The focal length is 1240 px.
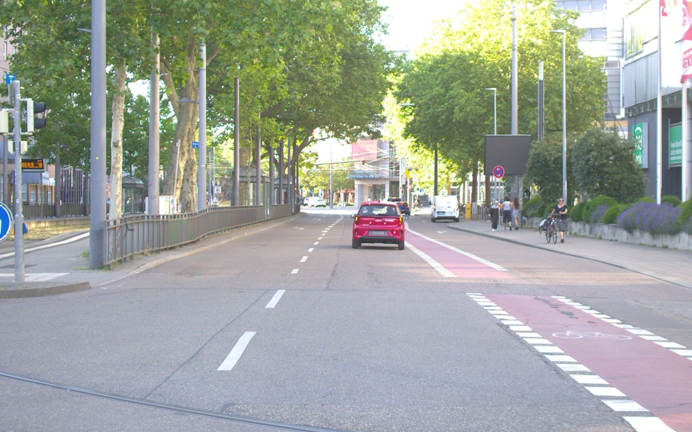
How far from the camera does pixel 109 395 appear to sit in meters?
9.67

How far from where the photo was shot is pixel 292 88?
6602 cm

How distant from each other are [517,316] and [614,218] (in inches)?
1190

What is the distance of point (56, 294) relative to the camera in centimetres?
1868

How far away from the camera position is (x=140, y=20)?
27.7 m

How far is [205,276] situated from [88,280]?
2.35m

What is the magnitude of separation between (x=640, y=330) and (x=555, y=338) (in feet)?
5.58

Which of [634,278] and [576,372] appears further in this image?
[634,278]

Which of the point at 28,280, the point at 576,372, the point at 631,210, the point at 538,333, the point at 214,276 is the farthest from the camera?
the point at 631,210

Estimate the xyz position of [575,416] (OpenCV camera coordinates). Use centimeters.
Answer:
(164, 142, 888)

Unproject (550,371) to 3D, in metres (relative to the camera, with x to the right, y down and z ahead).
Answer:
(1.81, 1.37, 11.02)

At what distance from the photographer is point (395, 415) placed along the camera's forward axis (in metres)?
8.91

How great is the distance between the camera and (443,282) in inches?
881

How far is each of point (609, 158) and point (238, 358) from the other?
3938 centimetres

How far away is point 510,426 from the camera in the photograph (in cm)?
843

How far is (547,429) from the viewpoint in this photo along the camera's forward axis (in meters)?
8.28

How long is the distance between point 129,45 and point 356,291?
9608mm

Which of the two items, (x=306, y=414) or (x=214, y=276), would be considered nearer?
(x=306, y=414)

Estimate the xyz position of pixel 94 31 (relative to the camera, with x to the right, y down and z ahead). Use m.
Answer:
(-5.03, -3.67, 24.87)

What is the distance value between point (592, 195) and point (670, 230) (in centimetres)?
2389

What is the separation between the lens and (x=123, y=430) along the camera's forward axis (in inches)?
328

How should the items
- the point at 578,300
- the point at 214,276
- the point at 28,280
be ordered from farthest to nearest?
1. the point at 214,276
2. the point at 28,280
3. the point at 578,300

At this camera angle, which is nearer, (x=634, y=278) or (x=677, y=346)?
(x=677, y=346)
